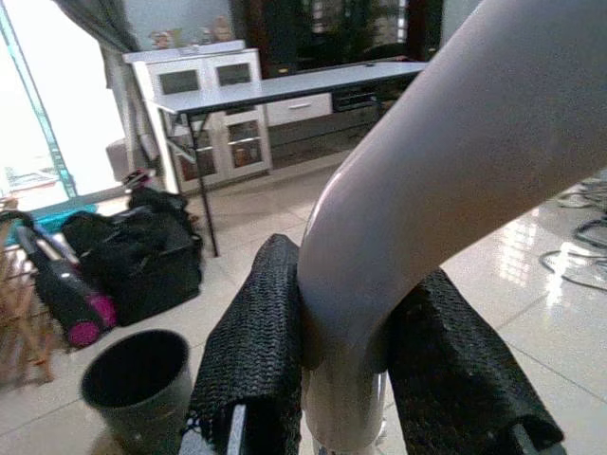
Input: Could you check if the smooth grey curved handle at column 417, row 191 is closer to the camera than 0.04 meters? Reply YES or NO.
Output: NO
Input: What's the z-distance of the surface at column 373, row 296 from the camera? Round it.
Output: around 0.06 meters
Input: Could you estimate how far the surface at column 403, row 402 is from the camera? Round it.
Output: around 0.07 meters
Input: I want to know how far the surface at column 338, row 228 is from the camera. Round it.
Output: around 0.06 meters
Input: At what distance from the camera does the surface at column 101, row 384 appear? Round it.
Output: around 0.92 meters
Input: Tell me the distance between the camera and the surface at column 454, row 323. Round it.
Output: around 0.06 meters
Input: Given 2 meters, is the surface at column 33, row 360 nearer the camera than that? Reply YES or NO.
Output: YES
